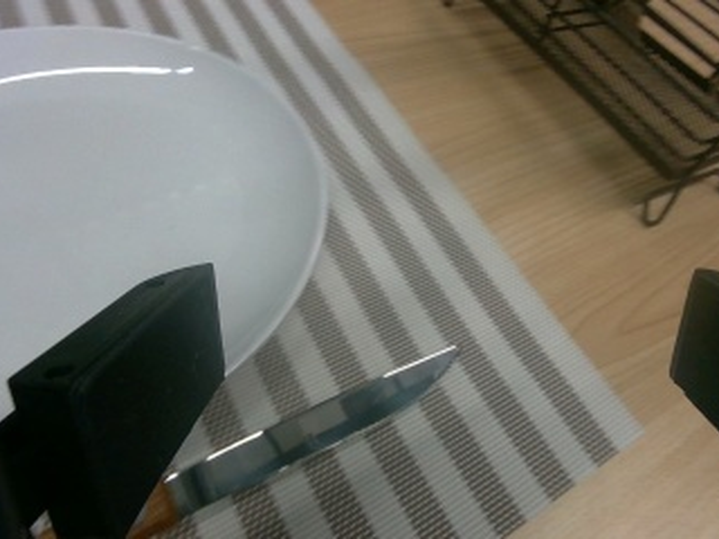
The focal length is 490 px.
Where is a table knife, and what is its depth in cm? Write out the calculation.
Pixel: (317, 427)
Endpoints: (283, 421), (301, 460)
Size in the image = √((301 - 283)² + (460 - 421)²) = 43 px
Actual size ≈ 1.4 cm
Depth = focal length × actual size / size in the image = 490 × 1.4 / 43 = 16.0 cm
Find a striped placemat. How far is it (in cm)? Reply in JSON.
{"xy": [454, 293], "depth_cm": 20.3}
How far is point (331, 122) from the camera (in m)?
0.246
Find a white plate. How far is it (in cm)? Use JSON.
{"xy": [95, 192], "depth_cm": 19.8}
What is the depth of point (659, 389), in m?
0.194
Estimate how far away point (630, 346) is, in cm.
20.3
